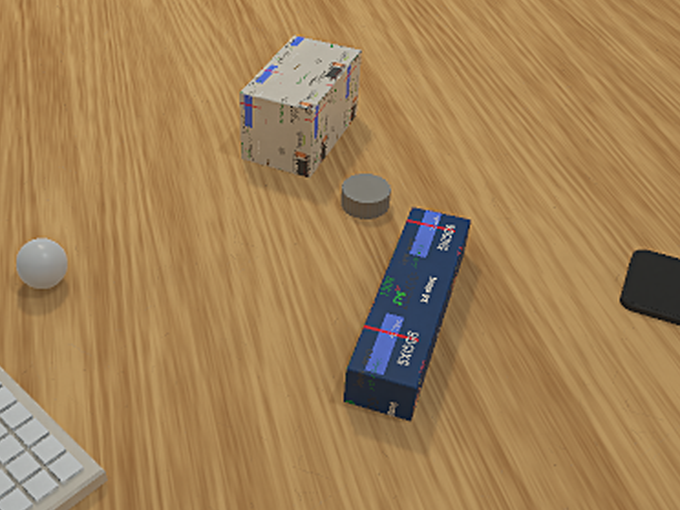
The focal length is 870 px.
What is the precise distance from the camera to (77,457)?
53.8 cm

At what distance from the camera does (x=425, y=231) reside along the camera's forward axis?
69.1 cm

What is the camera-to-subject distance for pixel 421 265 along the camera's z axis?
26.02 inches

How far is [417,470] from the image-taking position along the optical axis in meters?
0.566

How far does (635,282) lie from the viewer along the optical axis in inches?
27.59

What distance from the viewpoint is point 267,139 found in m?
0.785

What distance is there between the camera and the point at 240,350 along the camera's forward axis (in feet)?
2.080

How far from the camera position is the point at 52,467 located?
20.78 inches
